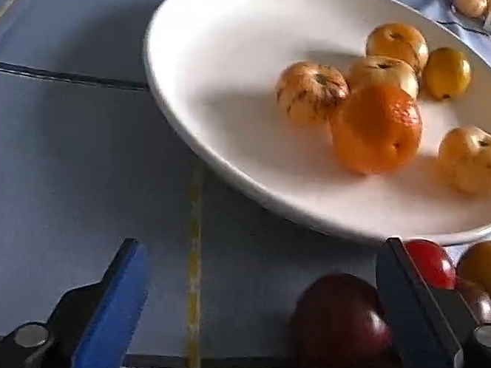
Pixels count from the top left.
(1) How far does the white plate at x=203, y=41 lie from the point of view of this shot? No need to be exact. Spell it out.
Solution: eleven inches
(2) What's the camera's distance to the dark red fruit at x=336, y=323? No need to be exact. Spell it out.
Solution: six inches
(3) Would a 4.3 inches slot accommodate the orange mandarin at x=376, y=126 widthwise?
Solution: yes
